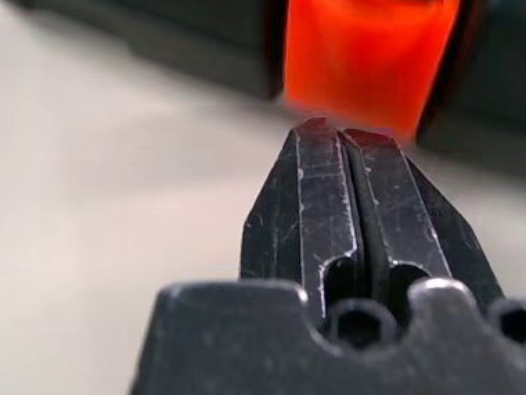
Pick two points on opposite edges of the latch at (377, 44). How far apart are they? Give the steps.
Actual size ≈ 2.7 cm
Opposite edges: (285, 23), (440, 59)
Size in pixels = sqrt((440 - 285)^2 + (59 - 23)^2) = 159 px
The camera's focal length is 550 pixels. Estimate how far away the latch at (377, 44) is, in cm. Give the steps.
Depth = focal length * actual size / size in pixels = 550 * 2.7 / 159 = 9.3 cm
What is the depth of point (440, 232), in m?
0.07
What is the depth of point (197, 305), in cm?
5.2
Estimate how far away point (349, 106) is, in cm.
10.0
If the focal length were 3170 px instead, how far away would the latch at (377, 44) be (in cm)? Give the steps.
Depth = focal length * actual size / size in pixels = 3170 * 2.7 / 159 = 53.8 cm
